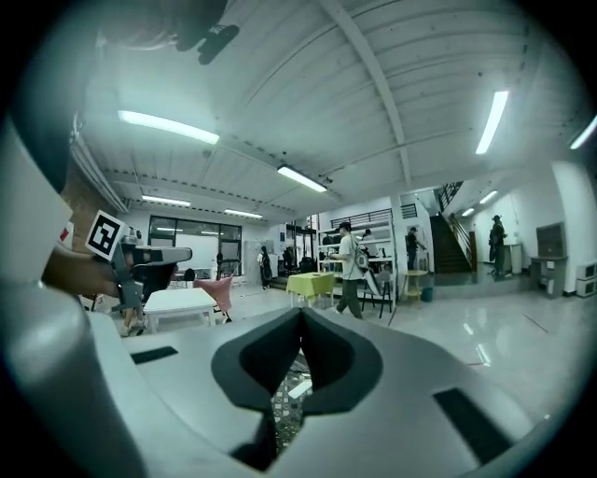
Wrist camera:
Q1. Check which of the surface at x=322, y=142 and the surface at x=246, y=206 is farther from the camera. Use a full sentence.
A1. Of the surface at x=322, y=142 and the surface at x=246, y=206, the camera is farther from the surface at x=246, y=206.

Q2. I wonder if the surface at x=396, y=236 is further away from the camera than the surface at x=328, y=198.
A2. No.

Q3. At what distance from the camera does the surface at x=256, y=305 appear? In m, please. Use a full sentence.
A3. From the viewpoint of this photo, the surface at x=256, y=305 is 3.14 m away.

